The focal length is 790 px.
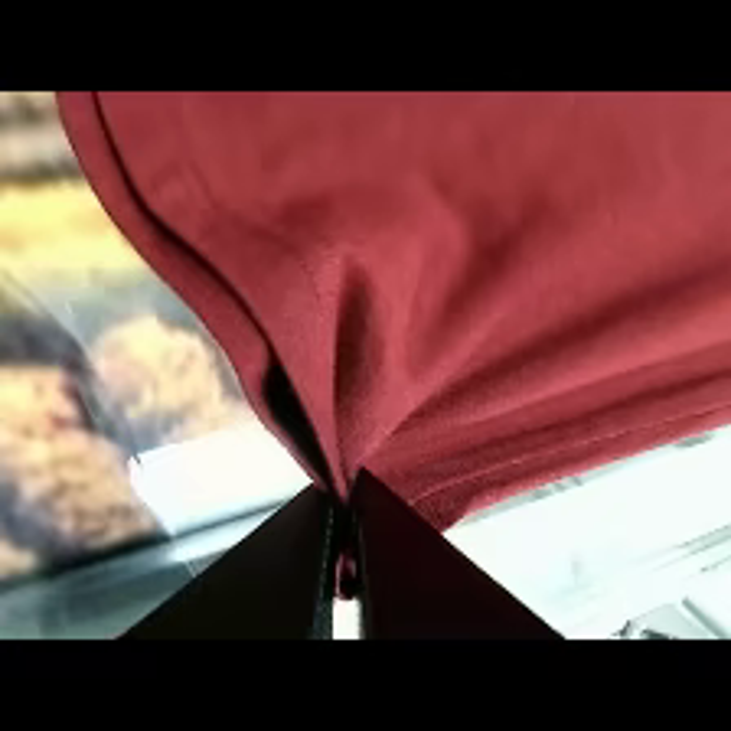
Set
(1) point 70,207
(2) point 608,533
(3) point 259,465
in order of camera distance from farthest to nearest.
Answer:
(2) point 608,533 > (3) point 259,465 > (1) point 70,207

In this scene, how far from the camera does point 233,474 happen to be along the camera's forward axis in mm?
265

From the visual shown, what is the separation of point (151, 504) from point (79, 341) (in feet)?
0.219

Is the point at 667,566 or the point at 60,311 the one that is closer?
the point at 60,311

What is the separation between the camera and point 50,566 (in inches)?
9.95

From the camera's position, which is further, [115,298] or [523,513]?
[523,513]

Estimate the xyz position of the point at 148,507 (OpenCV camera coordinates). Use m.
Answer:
(-0.063, 0.042, 0.257)

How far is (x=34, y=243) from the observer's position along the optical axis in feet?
0.644

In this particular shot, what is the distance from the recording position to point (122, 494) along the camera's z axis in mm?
250

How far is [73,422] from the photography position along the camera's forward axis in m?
0.229

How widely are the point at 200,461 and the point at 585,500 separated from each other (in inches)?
7.83

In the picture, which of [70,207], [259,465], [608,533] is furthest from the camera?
[608,533]

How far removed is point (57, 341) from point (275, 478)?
9.3 cm

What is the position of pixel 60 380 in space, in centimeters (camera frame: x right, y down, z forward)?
(-7.8, 0.1, 21.9)

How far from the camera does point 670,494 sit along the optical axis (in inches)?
15.72

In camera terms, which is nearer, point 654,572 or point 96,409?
point 96,409

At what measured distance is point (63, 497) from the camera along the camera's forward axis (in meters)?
0.241

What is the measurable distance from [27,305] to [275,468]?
10.3 cm

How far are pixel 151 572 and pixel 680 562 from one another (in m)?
0.312

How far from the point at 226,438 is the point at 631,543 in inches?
9.92

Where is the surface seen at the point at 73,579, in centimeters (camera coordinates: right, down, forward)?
(-8.9, 6.7, 26.0)

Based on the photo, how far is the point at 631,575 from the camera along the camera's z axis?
16.77 inches

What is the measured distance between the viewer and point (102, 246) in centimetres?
20.3
